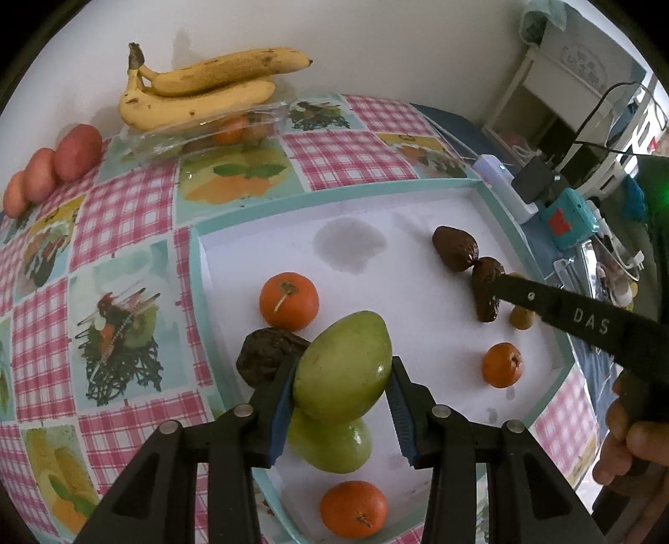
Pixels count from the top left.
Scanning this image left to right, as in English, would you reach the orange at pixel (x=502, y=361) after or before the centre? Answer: after
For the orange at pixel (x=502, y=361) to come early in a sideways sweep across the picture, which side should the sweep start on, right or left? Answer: right
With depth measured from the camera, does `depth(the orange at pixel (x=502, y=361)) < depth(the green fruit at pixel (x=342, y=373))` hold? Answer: no
